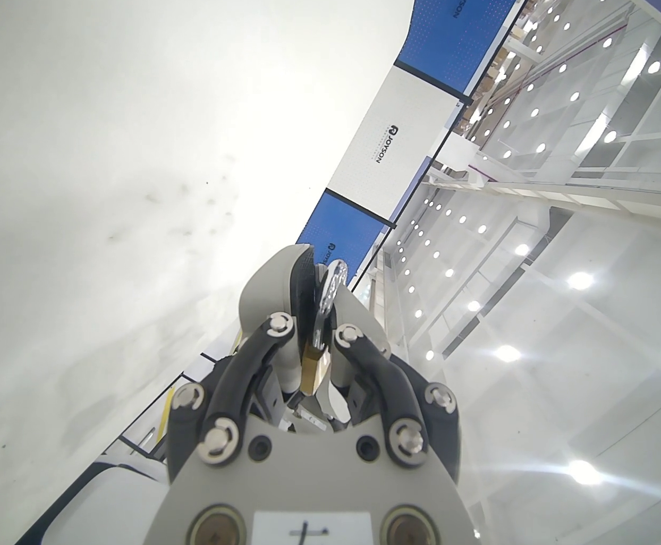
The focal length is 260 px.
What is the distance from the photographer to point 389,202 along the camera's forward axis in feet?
9.290

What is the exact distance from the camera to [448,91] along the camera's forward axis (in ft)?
7.477

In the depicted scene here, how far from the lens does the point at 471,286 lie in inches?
293.38

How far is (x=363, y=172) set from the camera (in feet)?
9.099

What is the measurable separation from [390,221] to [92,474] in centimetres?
291.8

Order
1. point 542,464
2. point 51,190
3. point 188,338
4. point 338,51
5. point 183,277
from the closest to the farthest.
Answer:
point 51,190, point 183,277, point 338,51, point 188,338, point 542,464

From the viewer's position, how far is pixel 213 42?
0.097 metres

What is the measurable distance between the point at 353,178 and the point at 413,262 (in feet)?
26.346

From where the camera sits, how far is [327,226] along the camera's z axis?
3.042 m

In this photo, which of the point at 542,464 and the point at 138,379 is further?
the point at 542,464

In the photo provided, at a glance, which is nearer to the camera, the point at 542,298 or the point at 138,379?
the point at 138,379

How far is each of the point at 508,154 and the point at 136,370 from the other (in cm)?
933.6

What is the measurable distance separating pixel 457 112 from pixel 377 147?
0.777 m

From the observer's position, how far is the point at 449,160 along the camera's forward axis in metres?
7.303

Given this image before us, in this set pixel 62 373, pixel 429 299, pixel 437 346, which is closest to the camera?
pixel 62 373

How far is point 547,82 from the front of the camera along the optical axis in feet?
20.574

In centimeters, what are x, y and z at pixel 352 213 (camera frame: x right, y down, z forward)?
(25.0, -68.1, 296.1)

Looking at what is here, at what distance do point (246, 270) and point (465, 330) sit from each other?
800.9 cm

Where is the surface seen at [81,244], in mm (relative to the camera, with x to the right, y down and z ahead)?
(-100, -11, 93)

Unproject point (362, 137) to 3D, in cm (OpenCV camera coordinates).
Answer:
(33.0, -140.8, 263.0)

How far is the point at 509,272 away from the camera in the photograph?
6376mm

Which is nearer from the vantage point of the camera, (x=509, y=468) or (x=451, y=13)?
(x=451, y=13)

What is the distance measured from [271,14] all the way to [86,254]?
14.3cm
